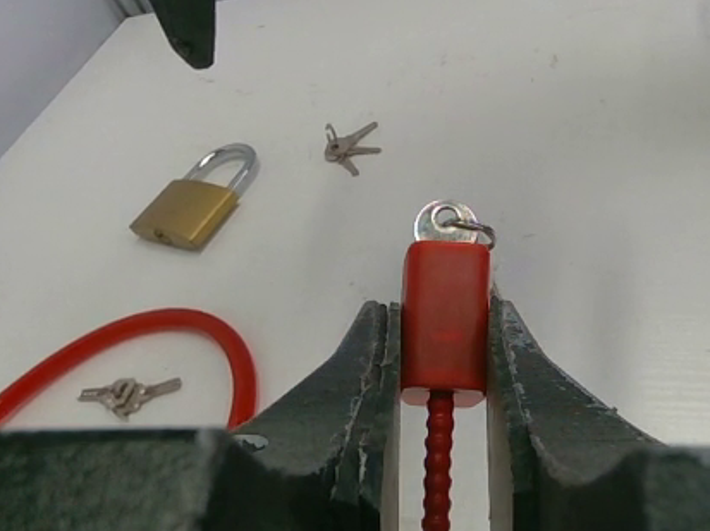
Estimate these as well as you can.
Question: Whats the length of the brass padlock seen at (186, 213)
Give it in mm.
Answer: About 101mm, I think.

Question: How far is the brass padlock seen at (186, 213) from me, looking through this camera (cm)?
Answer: I'd estimate 47cm.

